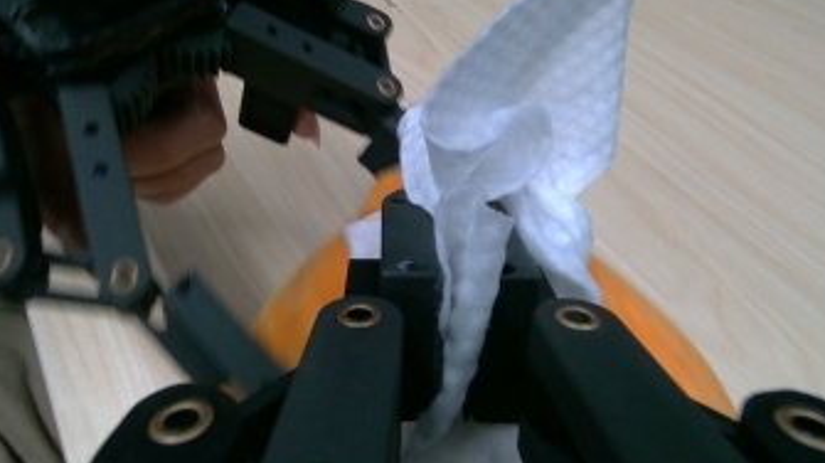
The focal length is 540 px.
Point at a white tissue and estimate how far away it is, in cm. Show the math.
Pixel: (508, 134)
Edge pixels: (403, 158), (591, 181)
Size in pixels = √((591 − 403)² + (181 − 158)²) = 189 px
True size ≈ 3.5 cm
Distance from the camera = focal length × true size ÷ size in pixels = 540 × 3.5 ÷ 189 = 10.0 cm
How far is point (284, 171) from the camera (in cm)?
27.3
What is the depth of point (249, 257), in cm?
23.9
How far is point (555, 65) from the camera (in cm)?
9.4
